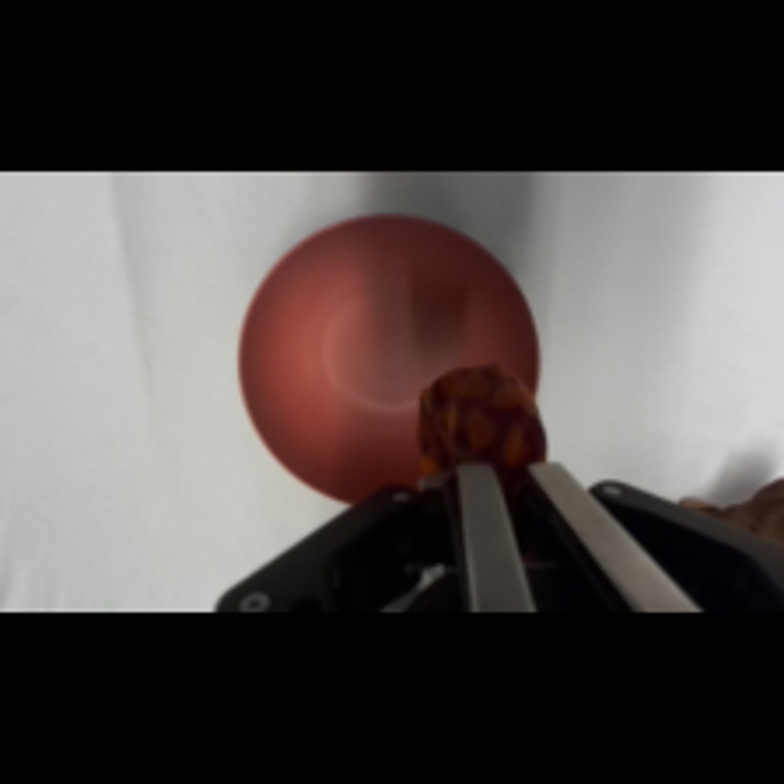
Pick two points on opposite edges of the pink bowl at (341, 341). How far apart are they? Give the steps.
Actual size ≈ 16.8 cm
Edge pixels: (266, 439), (488, 256)
Size in the image = √((488 − 266)² + (439 − 256)²) = 288 px
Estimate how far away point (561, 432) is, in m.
0.313
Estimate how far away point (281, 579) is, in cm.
8.4
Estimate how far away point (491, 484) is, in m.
0.107
